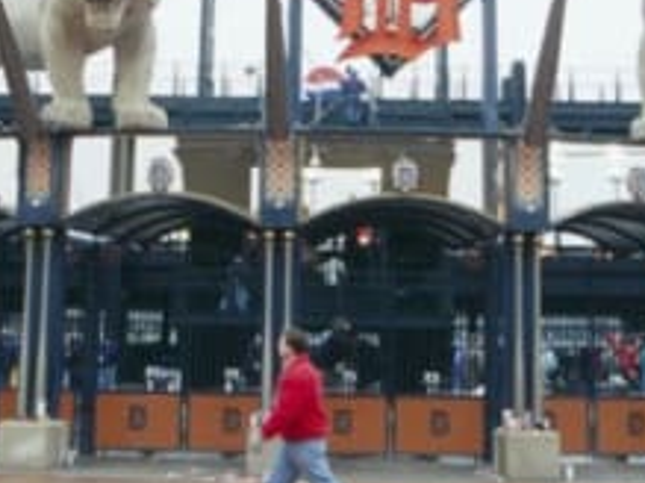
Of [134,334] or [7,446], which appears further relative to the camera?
[134,334]

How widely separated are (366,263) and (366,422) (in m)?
2.27

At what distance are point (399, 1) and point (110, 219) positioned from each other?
5930mm

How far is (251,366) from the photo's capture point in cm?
1842

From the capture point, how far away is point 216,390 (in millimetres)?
18146

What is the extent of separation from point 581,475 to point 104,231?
6999mm

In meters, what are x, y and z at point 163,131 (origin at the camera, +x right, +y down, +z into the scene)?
(-1.96, -1.38, 16.29)

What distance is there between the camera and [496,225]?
630 inches

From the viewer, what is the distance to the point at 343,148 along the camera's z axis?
16.2m

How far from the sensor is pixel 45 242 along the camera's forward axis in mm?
16581

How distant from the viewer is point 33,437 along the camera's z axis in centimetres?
1611

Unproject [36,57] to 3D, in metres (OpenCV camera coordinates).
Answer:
(-3.95, -2.56, 18.23)

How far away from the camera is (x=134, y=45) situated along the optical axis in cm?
1758

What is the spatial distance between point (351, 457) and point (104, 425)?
3.36 meters

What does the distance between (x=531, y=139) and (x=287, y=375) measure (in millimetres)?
6912

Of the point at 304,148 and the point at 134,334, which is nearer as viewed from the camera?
the point at 304,148

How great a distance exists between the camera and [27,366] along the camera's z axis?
1638 centimetres

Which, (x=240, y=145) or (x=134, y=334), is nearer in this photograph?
(x=240, y=145)

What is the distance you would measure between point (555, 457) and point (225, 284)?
17.5ft

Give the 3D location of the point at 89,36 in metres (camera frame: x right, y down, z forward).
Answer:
(-3.02, -2.67, 17.10)

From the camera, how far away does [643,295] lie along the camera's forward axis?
19.7m
